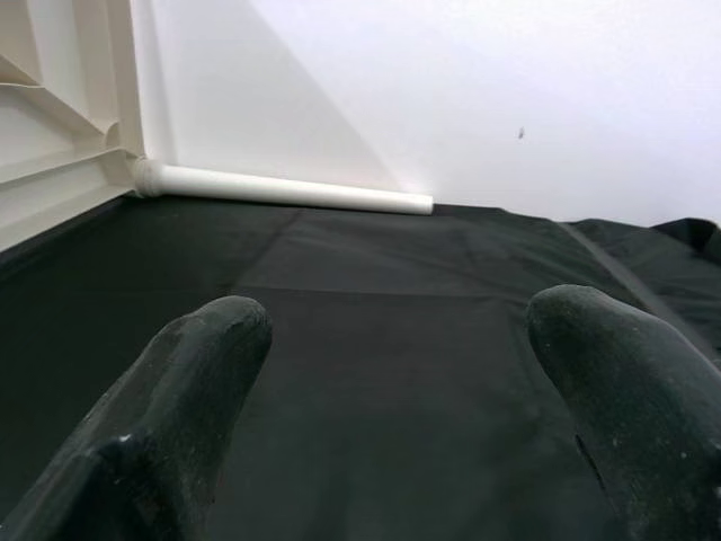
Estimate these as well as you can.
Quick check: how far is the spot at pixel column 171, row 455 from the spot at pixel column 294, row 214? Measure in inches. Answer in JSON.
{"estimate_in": 20.0}

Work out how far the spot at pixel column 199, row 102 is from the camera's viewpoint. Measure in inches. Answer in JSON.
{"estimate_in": 23.7}

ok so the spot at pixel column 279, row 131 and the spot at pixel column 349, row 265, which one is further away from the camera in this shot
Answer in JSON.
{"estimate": "spot at pixel column 279, row 131"}

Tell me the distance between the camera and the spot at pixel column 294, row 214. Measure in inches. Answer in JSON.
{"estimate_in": 22.0}

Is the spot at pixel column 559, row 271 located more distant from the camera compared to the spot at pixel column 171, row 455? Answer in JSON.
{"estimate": true}

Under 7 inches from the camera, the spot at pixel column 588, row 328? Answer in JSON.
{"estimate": true}

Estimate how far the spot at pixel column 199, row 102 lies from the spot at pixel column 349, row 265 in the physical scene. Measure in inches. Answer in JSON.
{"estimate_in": 13.7}

